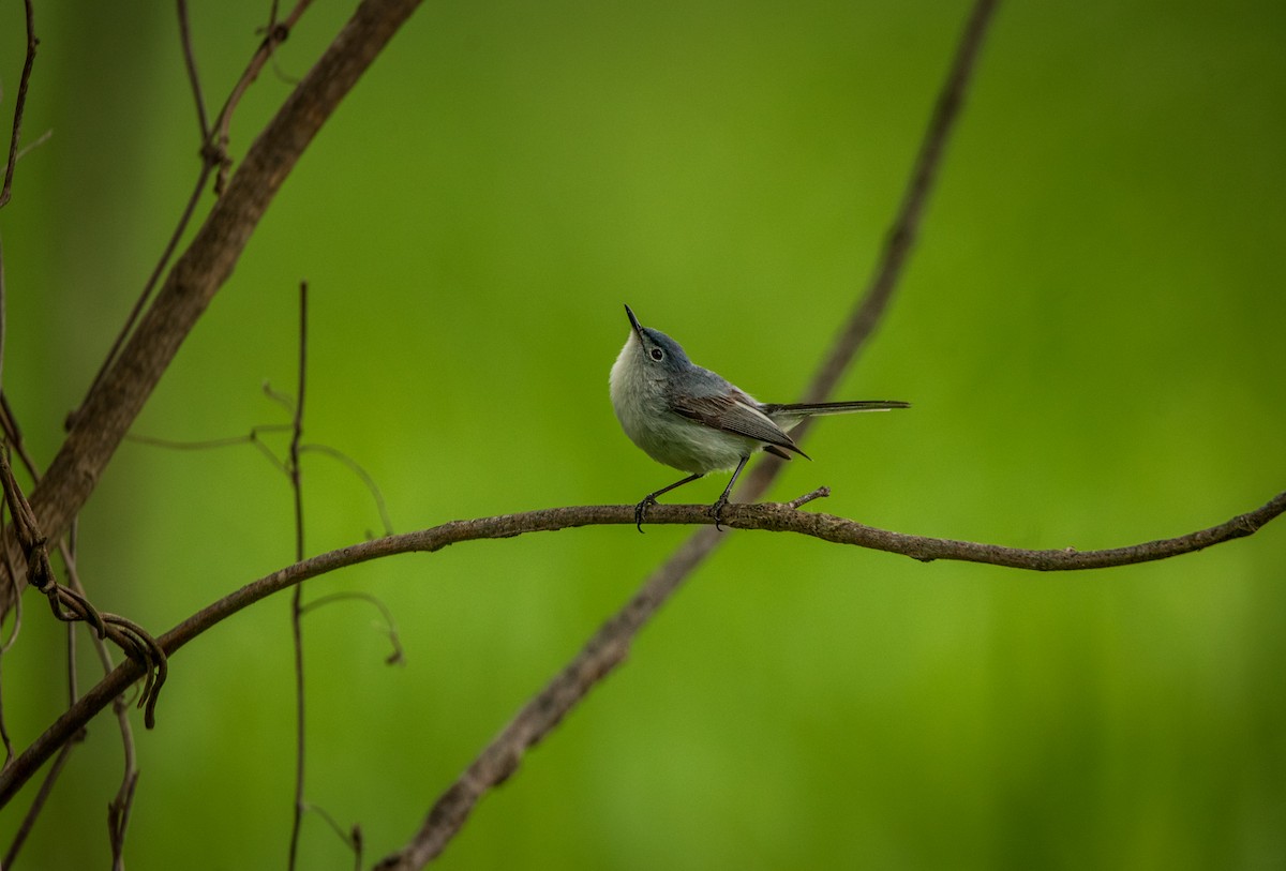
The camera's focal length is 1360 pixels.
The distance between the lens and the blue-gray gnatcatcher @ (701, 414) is 423 millimetres.
